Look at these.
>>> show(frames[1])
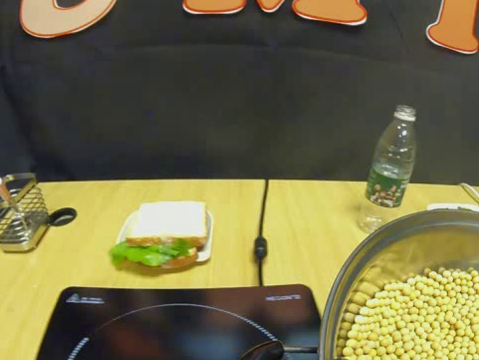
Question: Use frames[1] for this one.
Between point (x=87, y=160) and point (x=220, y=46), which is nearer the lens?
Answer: point (x=220, y=46)

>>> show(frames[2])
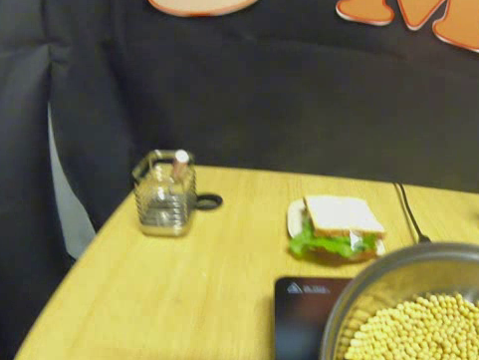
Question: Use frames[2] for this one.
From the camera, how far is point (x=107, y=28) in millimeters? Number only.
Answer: 684

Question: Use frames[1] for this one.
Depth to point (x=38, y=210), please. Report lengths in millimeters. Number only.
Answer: 469

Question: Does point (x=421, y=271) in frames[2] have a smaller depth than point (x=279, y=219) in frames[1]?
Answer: Yes

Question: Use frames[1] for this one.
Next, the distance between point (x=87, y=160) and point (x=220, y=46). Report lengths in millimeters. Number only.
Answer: 438

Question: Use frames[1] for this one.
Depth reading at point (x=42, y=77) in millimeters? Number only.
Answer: 642

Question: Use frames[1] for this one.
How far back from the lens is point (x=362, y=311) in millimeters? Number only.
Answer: 177

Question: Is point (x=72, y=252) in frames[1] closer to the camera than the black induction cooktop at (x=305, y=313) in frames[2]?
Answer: No

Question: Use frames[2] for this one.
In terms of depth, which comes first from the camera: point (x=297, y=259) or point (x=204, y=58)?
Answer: point (x=297, y=259)

